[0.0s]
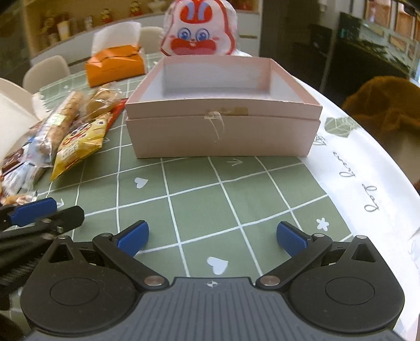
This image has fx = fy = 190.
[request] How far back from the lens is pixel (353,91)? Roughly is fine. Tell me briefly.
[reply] It's roughly 57 in from the lens.
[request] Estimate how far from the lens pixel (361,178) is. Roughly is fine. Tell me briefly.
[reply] The depth is 7 in.
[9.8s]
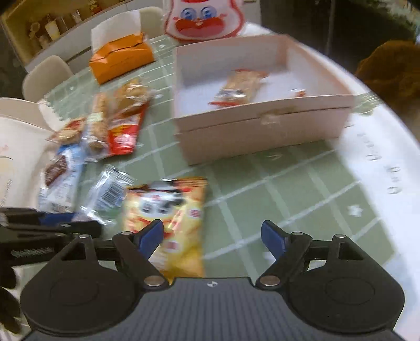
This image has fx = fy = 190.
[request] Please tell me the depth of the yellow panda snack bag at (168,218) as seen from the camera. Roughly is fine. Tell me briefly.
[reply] 6 in or so.
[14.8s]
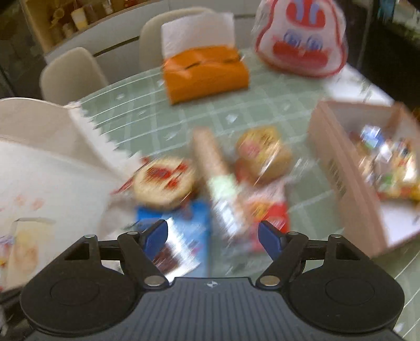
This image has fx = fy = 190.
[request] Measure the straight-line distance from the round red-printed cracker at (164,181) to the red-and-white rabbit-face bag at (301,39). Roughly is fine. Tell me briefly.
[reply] Estimated: 15 in.
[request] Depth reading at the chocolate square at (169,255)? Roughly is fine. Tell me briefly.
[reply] Its depth is about 7 in.
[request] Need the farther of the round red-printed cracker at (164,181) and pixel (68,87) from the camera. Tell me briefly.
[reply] Pixel (68,87), I'd say.
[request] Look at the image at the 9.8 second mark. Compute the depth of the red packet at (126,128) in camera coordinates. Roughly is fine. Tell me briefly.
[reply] The red packet at (126,128) sits about 10 in away.
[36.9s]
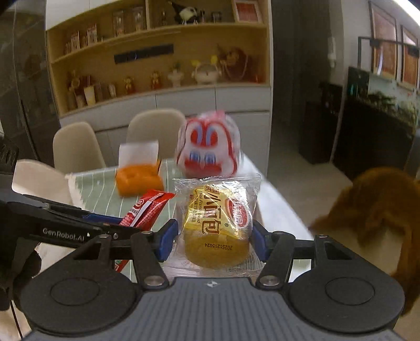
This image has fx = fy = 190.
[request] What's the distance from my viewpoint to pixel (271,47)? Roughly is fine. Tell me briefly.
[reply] It's 44 in away.
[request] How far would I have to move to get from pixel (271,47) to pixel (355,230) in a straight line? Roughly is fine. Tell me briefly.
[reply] Estimated: 50 in.
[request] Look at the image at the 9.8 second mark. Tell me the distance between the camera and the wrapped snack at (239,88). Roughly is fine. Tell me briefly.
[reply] Around 10 in.
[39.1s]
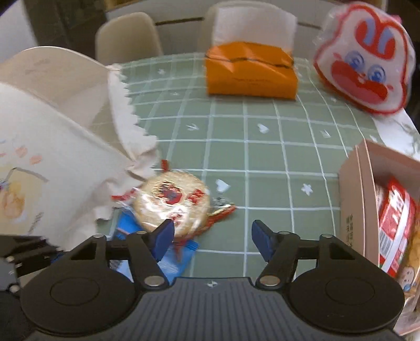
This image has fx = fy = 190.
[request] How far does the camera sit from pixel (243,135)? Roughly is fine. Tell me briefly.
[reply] The depth is 10 in.
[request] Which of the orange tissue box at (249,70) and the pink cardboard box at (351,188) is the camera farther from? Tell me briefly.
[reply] The more distant is the orange tissue box.
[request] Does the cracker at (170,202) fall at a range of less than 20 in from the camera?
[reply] yes
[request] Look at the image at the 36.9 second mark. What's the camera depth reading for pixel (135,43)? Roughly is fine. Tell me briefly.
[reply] Maybe 48 in.
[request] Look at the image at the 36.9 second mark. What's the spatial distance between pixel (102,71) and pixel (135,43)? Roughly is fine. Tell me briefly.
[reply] My estimate is 14 in.
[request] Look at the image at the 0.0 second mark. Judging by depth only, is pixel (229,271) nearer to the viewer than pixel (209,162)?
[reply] yes
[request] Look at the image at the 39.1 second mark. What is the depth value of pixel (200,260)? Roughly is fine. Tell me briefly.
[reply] Around 7 in.
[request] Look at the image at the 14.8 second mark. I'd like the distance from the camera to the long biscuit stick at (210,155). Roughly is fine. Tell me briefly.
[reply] Approximately 8 in.
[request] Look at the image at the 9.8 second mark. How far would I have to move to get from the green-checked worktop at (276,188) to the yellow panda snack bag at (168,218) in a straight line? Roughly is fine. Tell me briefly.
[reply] Around 4 in.
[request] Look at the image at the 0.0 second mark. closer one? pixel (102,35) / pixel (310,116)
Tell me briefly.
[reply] Pixel (310,116), I think.
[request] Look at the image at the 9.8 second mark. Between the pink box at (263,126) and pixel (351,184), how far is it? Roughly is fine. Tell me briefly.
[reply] Estimated: 5 in.
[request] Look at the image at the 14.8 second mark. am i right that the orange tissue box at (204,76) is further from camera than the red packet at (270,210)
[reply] yes
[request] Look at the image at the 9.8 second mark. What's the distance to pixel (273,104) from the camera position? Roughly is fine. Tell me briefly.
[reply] Depth: 6 in.
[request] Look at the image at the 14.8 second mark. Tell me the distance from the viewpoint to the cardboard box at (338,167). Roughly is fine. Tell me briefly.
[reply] It's about 7 in away.
